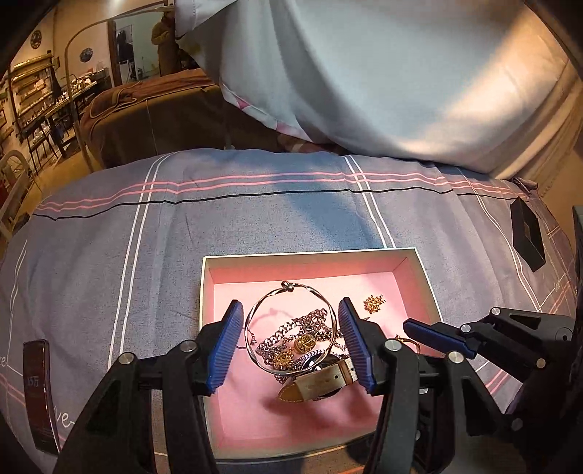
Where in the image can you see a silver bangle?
[270,298]

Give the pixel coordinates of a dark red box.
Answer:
[38,386]

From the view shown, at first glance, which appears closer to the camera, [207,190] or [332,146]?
[207,190]

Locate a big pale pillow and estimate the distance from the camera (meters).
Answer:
(382, 73), 0.258 meters

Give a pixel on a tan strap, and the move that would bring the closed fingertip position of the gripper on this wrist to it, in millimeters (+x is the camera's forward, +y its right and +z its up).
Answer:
(320, 383), offset (-10, 19, -52)

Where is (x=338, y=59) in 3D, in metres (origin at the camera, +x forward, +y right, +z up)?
(0.252, 0.073, 0.287)

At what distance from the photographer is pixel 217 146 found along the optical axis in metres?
0.922

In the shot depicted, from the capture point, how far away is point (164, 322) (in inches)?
7.04

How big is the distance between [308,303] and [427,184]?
0.307m

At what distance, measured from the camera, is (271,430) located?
0.137m

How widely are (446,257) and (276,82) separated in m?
0.400

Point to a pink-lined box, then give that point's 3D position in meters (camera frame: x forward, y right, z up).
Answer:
[313, 263], at (0.195, 0.019, -0.016)

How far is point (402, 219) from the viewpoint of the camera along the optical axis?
288 millimetres

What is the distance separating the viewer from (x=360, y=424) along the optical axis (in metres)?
0.143

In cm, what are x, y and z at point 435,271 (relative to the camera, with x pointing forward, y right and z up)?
(24.8, 18.8, -3.4)

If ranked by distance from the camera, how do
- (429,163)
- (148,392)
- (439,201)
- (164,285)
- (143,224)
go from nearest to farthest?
(148,392) → (164,285) → (143,224) → (439,201) → (429,163)

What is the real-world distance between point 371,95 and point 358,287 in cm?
30.5

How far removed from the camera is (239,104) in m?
0.346

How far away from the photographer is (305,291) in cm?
21.3

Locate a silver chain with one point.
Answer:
(309, 321)

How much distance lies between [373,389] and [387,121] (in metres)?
0.397

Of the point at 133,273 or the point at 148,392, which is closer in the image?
the point at 148,392

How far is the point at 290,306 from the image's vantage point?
20.3 centimetres
